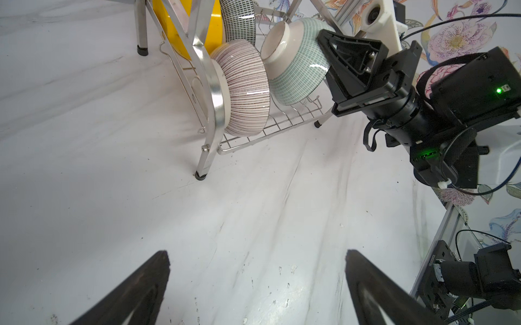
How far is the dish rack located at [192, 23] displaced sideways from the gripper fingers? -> Left 0.051 meters
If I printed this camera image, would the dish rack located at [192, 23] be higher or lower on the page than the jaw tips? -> Higher
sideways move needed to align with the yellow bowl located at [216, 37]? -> Left 0.051 meters
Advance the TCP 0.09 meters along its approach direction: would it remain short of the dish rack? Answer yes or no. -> Yes
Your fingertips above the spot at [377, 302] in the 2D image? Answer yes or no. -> Yes
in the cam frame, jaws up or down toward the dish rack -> Up
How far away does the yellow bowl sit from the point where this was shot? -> About 0.238 meters
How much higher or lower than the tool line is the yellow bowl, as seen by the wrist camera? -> Up 0.112 meters
